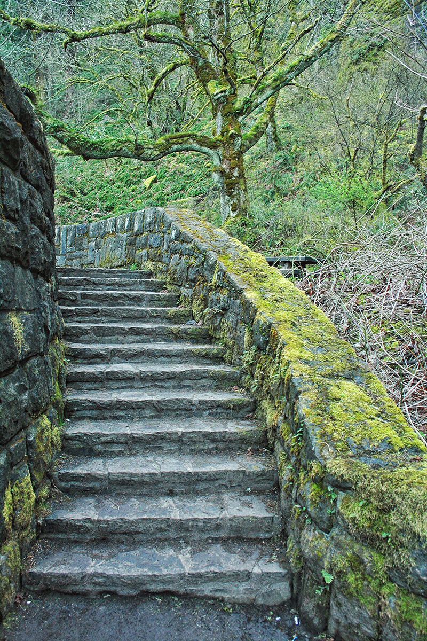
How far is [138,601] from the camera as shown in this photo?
2072 millimetres

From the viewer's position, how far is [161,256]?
5.70 meters

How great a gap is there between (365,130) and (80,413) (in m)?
9.18

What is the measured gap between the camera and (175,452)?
284 cm

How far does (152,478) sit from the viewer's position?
2.58 metres

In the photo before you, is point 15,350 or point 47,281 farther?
point 47,281

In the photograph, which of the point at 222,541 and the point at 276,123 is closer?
the point at 222,541

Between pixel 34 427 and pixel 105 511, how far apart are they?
674 mm

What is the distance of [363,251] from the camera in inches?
189

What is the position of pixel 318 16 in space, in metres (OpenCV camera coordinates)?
(2.18, -6.28, 8.03)

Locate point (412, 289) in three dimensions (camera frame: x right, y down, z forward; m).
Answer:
(1.98, -0.31, 3.87)

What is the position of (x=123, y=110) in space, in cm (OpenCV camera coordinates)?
(-241, -561, 1041)

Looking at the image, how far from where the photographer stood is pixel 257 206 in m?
8.47

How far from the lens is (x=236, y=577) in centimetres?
214

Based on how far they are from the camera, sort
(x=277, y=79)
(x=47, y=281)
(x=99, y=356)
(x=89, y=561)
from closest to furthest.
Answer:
(x=89, y=561)
(x=47, y=281)
(x=99, y=356)
(x=277, y=79)

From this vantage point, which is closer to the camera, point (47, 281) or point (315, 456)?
point (315, 456)

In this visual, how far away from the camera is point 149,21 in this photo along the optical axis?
7.51 meters

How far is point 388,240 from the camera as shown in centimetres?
473

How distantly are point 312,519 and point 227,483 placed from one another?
716 mm

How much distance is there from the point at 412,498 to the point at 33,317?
7.36 ft

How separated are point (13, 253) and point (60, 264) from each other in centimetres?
734

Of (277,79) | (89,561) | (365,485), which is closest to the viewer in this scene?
(365,485)

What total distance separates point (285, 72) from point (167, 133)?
3905 mm
